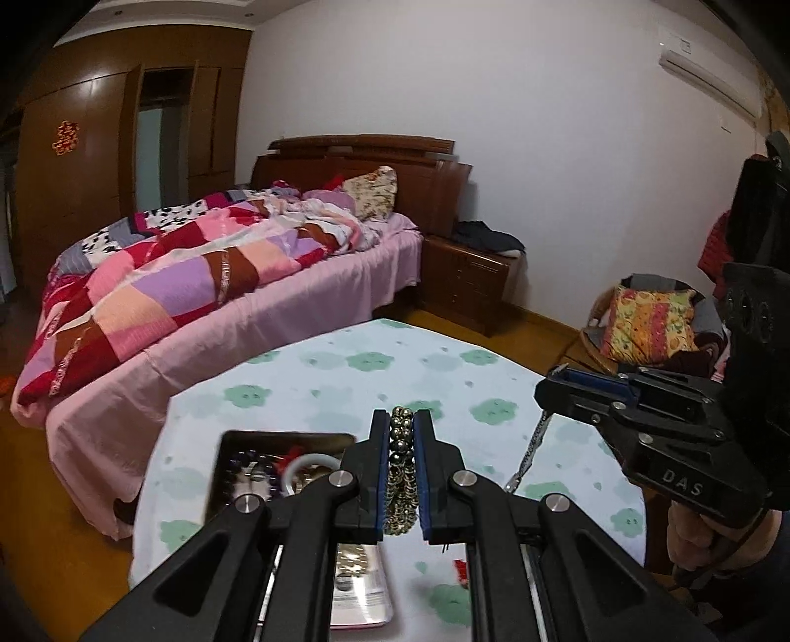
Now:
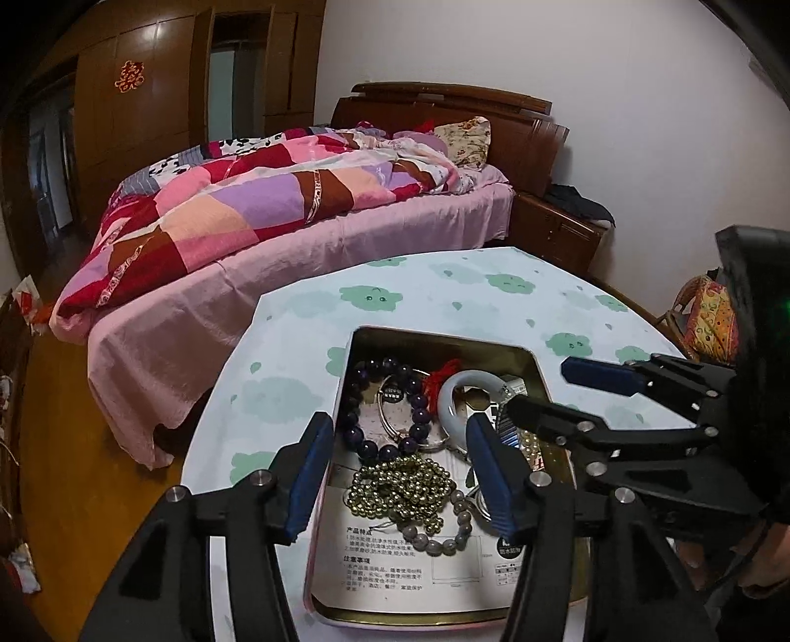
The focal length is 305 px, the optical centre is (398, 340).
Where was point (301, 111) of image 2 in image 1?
[223, 170]
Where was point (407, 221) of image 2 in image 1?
[312, 289]
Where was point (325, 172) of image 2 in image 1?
[233, 250]
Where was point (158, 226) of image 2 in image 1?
[92, 316]
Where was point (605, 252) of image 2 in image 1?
[520, 278]
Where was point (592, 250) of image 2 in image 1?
[502, 281]
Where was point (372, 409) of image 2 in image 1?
[243, 486]
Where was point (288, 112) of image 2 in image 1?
[210, 172]
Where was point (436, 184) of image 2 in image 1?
[340, 245]
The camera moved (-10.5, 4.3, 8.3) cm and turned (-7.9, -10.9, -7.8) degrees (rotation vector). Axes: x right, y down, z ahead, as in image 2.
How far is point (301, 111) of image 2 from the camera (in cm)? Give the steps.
In image 1: (223, 170)
Lens distortion: too large to triangulate
Depth by eye ≈ 250.9 cm
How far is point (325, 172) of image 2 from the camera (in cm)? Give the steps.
In image 1: (233, 250)
Lens distortion: too large to triangulate
Depth by eye ≈ 87.4 cm
